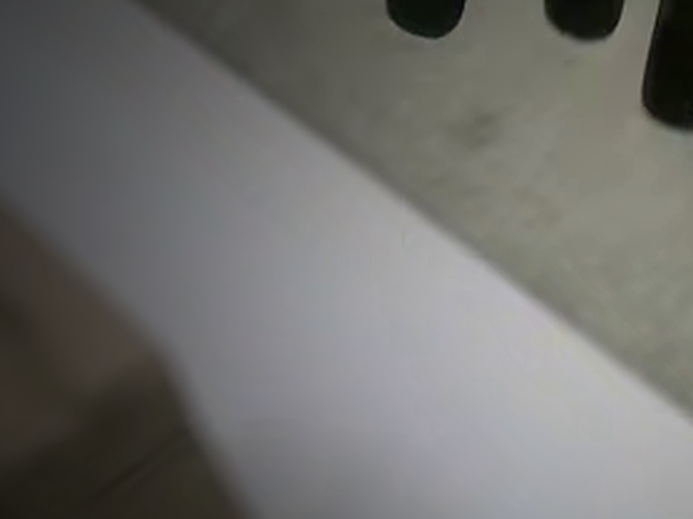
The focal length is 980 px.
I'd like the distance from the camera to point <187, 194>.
Approximately 0.52 m.
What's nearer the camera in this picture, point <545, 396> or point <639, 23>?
Point <545, 396>.
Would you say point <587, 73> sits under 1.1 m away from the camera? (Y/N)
Y.
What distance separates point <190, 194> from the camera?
Approximately 0.52 m.
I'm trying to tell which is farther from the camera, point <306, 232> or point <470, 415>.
Point <306, 232>.
